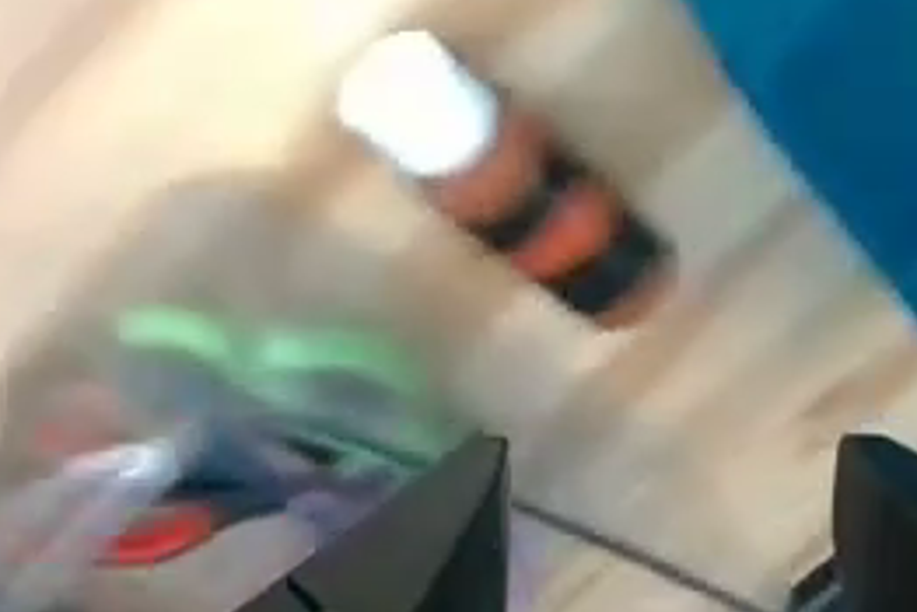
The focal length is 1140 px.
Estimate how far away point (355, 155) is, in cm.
28.5
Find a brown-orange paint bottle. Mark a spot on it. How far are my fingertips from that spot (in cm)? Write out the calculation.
Where the fingertips would meet: at (681, 479), depth: about 11.0 cm
Brown-orange paint bottle: at (516, 187), depth: about 26.8 cm
Ahead = object depth - fingertip depth = 26.8 - 11.0 = 15.8 cm
Right of the fingertips: about -2.4 cm
Down from the fingertips: about -4.1 cm
Straight-line distance = sqrt(ahead^2 + right^2 + down^2) = sqrt(15.8^2 + (-2.4)^2 + (-4.1)^2) = 16.5 cm
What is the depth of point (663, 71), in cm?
30.2
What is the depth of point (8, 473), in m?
0.307
